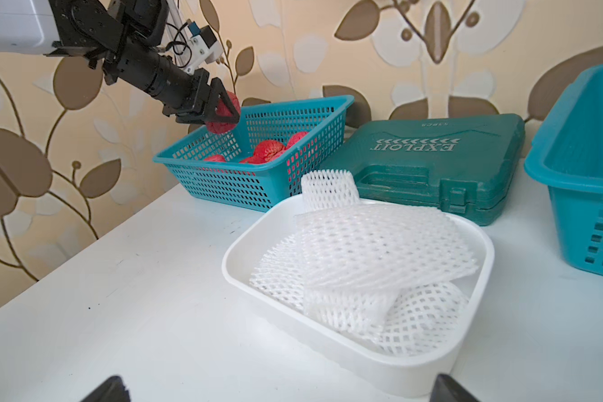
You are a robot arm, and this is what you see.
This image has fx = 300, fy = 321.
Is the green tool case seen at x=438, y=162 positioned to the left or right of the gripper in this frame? Right.
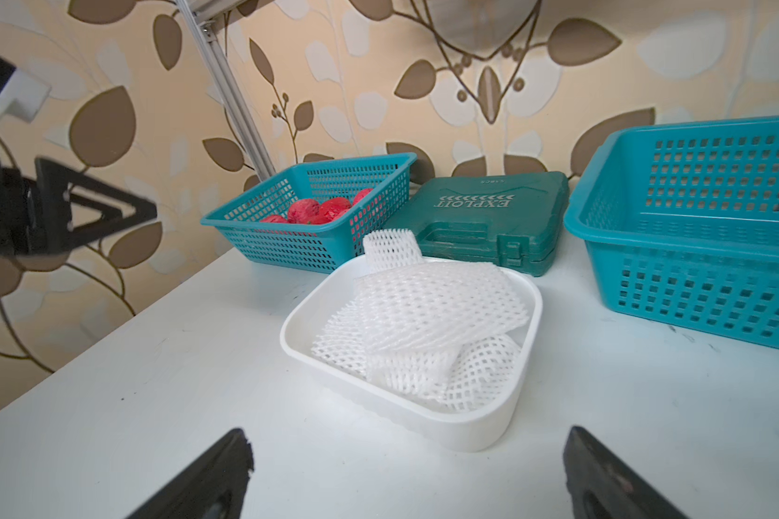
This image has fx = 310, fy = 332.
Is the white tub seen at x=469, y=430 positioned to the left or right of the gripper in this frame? Right.
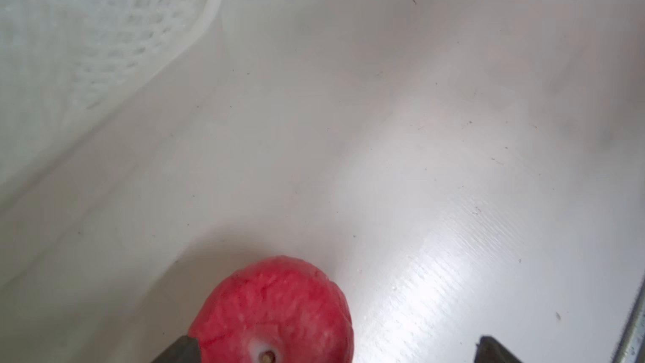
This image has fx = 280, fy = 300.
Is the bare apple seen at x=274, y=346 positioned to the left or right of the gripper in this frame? Left.
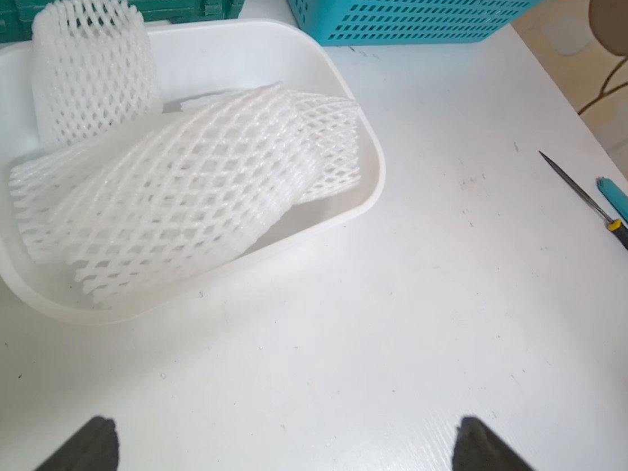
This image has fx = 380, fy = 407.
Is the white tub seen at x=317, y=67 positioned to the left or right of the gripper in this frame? Right.
